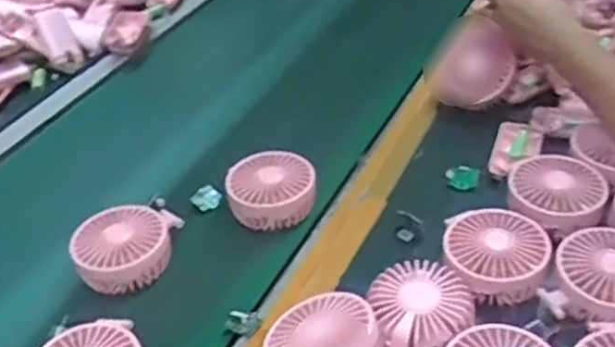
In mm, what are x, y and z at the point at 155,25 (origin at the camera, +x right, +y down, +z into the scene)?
(-233, -227, 1136)

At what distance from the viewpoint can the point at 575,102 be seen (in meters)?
0.80

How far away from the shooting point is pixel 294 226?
731mm

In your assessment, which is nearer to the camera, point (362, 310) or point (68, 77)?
point (362, 310)

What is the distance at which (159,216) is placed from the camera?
722mm

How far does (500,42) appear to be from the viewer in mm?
831

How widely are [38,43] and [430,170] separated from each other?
1.948ft

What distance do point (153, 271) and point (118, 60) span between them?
482 mm

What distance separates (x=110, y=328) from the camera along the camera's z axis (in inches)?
23.45

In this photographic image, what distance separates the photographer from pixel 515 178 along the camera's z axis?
0.67 meters

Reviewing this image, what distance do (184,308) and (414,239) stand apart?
0.23 metres

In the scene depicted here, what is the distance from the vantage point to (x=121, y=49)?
3.492ft

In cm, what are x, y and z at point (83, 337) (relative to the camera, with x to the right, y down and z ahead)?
(-18.0, 13.2, 59.2)

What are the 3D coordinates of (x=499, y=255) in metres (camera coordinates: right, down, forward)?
(0.155, 0.066, 0.587)

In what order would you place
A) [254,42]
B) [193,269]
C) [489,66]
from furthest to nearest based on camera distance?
[254,42] → [489,66] → [193,269]

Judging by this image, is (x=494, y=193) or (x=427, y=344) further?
(x=494, y=193)

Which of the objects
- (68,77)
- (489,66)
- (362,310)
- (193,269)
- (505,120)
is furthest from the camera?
(68,77)

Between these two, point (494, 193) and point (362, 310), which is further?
point (494, 193)

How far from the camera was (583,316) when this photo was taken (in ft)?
1.92

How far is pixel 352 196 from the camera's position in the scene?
74.9 cm

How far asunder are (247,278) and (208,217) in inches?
3.26

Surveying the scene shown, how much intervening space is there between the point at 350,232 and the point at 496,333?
0.710ft

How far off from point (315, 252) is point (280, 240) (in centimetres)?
4.9
